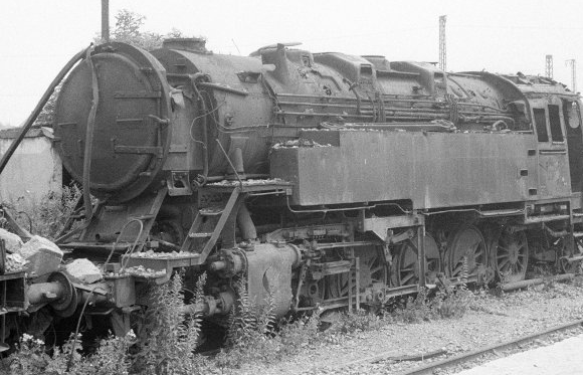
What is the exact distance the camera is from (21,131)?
8812 millimetres

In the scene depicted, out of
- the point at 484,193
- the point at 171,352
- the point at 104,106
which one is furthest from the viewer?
the point at 484,193

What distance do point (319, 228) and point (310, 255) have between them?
1.65 ft

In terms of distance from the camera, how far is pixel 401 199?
35.7ft

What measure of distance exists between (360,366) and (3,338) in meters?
3.40

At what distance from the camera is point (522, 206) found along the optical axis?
12885 mm

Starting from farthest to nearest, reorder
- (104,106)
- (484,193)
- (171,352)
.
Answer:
(484,193) > (104,106) > (171,352)

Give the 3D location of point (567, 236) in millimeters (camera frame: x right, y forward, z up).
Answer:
(4825, 14271, -862)

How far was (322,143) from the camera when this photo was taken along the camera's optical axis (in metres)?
9.85

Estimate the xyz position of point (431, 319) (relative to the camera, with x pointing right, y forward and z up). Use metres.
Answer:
(1.87, 10.95, -1.76)

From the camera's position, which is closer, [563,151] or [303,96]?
[303,96]

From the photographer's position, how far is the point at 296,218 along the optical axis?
395 inches

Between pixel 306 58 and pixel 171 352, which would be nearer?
pixel 171 352

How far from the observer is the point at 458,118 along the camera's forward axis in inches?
491

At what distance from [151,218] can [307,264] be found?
1.93 metres

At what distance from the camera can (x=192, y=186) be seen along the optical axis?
30.3 ft

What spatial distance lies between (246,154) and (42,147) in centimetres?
855

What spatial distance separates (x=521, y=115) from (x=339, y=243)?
5.09 m

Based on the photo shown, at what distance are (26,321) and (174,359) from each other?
140 centimetres

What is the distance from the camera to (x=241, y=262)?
8701 millimetres

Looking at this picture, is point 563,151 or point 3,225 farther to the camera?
point 563,151

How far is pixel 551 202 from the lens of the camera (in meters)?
13.6

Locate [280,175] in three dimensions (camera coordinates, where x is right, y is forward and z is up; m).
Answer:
(-0.12, 9.52, 0.14)
